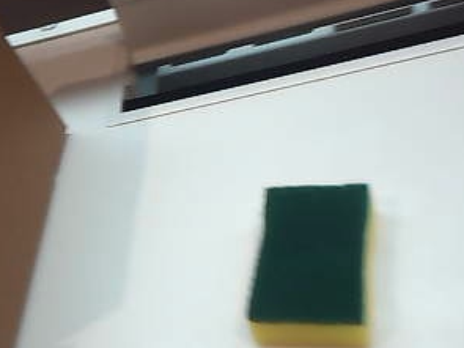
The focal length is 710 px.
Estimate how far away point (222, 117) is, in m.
0.592
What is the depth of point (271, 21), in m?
0.656
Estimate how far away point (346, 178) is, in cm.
51.0
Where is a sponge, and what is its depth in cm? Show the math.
Pixel: (305, 301)
Edge pixels: (257, 266), (364, 266)
Size in the image = 364 - 257 = 107 px
Real size ≈ 6.5 cm
Distance = focal length · real size / size in the image = 710 · 6.5 / 107 = 43.1 cm
